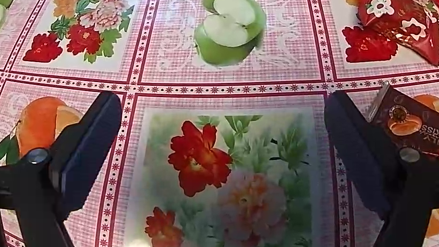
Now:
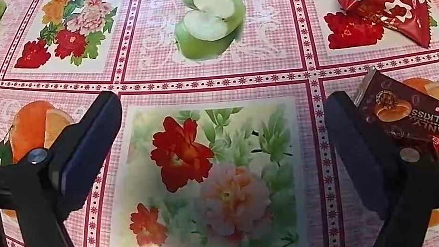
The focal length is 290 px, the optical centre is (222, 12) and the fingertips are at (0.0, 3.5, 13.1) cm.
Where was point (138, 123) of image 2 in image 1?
[155, 126]
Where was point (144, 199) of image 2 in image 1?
[161, 203]
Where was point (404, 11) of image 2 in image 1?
[418, 30]
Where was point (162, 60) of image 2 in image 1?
[181, 63]
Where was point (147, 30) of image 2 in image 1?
[166, 31]
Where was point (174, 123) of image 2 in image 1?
[193, 128]
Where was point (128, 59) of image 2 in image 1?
[146, 60]
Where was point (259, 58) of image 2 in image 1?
[279, 67]
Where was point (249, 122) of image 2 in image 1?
[268, 130]
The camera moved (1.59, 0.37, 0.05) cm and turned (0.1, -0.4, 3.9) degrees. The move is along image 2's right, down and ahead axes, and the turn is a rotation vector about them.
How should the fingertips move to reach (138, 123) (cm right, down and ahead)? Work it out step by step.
Match in image 1: (155, 126)
Lens distortion: too large to triangulate
Depth ≈ 15.3 cm
Right of the camera ≈ -4.9 cm
Down from the camera ≈ 6.4 cm
From the fingertips = (right, down, depth) − fingertips = (-4.9, 6.4, 15.3) − (0.0, 3.5, 13.1) = (-4.9, 2.9, 2.2) cm
If I closed now, would that point be between the fingertips? no
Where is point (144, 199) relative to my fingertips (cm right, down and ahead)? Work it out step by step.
Match in image 1: (161, 203)
Lens distortion: too large to triangulate
Depth ≈ 12.2 cm
Right of the camera ≈ -4.0 cm
Down from the camera ≈ 9.6 cm
From the fingertips = (right, down, depth) − fingertips = (-4.0, 9.6, 12.2) − (0.0, 3.5, 13.1) = (-4.0, 6.1, -0.9) cm
If I closed now, would that point be between the fingertips? no
